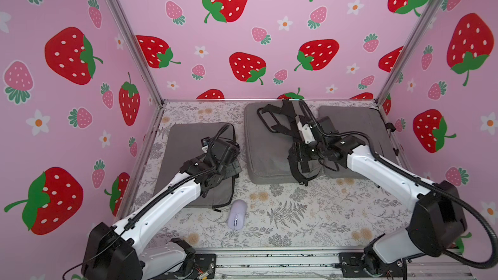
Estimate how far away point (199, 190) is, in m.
0.547
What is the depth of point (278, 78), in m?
1.172
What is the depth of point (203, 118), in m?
1.165
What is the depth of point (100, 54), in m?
0.786
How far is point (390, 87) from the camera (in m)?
1.172
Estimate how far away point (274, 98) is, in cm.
128.2
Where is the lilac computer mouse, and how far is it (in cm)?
(238, 210), 85.7 cm
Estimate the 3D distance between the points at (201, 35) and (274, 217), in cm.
79.3
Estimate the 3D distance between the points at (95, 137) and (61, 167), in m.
0.179
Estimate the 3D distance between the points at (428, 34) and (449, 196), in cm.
76.8
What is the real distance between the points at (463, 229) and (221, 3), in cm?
96.4
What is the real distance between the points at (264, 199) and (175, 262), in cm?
38.5
